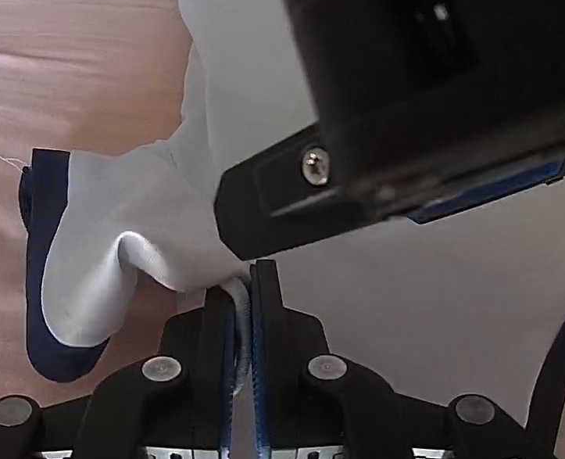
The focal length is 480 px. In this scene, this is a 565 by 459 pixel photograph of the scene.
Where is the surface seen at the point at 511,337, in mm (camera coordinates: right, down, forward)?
(83, 42, 158)

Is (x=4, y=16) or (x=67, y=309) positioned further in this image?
(x=4, y=16)

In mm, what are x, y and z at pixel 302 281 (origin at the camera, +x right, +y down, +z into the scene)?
(7, 17, 162)

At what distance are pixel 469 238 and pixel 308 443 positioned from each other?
13.4 cm

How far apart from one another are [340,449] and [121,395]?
34 millimetres

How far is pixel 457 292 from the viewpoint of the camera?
0.547 ft

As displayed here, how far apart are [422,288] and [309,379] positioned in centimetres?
9.9

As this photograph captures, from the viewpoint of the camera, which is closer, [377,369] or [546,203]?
[377,369]

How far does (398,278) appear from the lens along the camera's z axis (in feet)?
0.546

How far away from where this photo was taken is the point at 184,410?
7.4 centimetres

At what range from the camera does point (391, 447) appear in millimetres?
61

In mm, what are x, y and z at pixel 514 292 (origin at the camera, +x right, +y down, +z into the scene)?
(89, 27, 169)

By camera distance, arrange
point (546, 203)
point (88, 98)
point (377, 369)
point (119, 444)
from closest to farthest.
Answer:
point (119, 444) < point (377, 369) < point (546, 203) < point (88, 98)

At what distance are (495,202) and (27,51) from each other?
0.278 m

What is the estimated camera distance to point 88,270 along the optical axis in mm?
104

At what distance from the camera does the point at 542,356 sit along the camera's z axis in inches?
6.06

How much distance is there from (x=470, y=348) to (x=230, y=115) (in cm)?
13.1

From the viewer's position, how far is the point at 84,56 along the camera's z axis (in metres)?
0.259

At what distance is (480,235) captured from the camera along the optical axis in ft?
0.593

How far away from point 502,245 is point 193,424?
5.92 inches

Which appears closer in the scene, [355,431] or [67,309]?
[355,431]

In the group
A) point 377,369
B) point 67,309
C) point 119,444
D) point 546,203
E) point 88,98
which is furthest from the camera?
point 88,98

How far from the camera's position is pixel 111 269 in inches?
4.11
